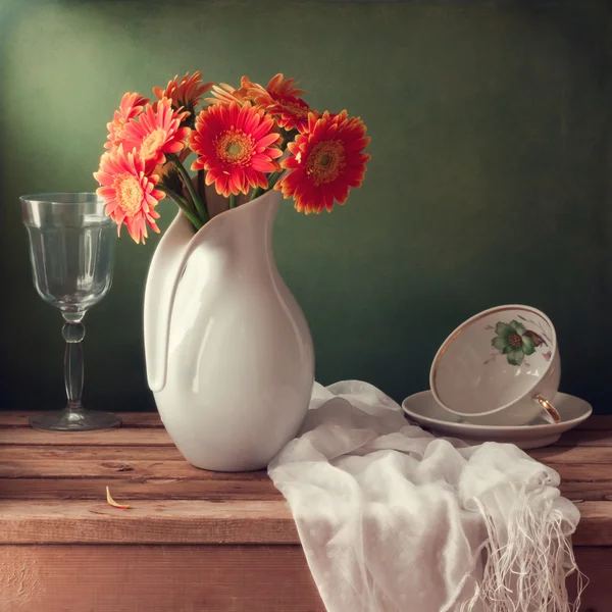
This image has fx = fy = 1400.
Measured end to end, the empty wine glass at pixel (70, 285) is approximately 0.20 m.
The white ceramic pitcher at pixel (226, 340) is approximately 0.12 m in width.
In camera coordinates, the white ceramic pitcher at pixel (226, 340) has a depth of 1.04 m.
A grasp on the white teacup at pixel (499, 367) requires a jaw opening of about 0.11 m.
